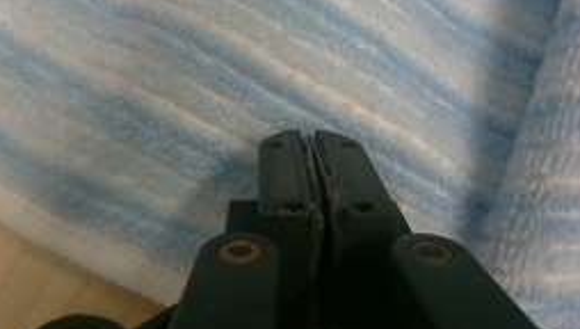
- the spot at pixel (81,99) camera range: 0.128 metres
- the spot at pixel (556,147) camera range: 0.134 metres
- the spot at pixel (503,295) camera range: 0.067 metres
